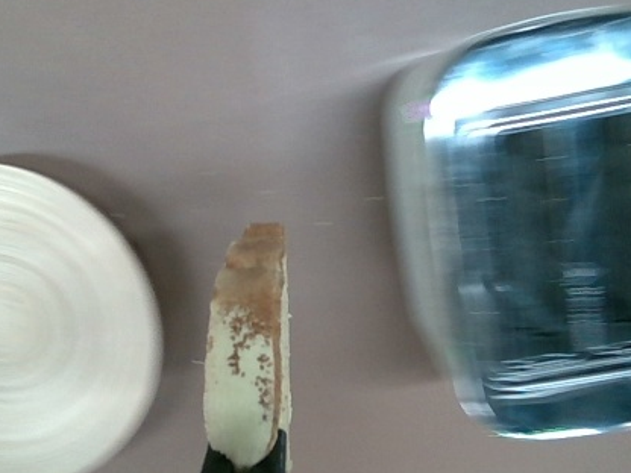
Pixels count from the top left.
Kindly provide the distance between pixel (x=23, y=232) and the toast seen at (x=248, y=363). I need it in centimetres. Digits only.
42.4

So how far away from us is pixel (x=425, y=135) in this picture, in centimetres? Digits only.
33.9

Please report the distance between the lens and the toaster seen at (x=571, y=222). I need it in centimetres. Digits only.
35.0

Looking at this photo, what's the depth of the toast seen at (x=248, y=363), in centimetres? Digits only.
13.9

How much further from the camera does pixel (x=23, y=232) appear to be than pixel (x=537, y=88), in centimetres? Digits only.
16.9

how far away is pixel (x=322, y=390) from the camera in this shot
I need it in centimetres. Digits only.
54.7

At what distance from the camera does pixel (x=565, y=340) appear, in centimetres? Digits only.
36.3

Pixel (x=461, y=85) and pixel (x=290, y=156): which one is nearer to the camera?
pixel (x=461, y=85)

